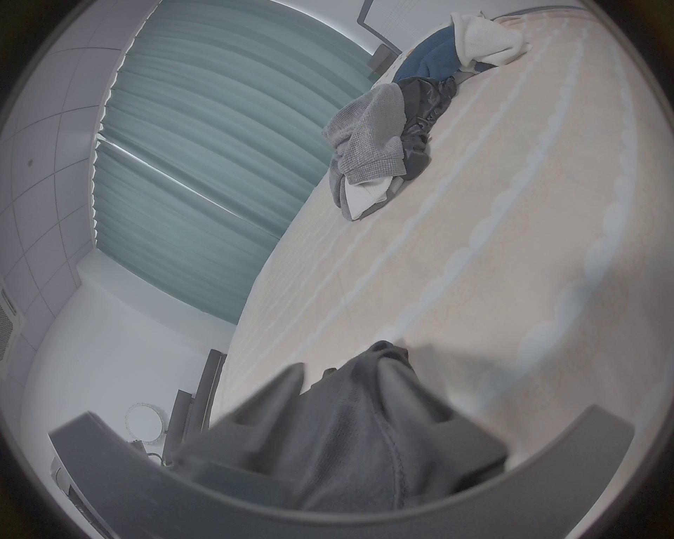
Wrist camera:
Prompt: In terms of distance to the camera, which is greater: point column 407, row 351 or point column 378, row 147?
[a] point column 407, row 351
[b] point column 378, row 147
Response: b

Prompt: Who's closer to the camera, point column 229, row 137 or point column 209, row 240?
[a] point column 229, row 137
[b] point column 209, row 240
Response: a

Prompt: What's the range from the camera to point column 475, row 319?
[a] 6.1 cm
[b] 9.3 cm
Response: b

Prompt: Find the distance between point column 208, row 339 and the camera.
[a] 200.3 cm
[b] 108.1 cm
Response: a

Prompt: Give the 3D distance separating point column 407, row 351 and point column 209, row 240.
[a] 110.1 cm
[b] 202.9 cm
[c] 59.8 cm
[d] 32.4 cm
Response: b

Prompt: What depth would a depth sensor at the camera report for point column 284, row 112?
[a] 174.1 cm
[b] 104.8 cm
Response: b

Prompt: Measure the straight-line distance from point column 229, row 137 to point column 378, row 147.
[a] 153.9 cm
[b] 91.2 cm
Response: a

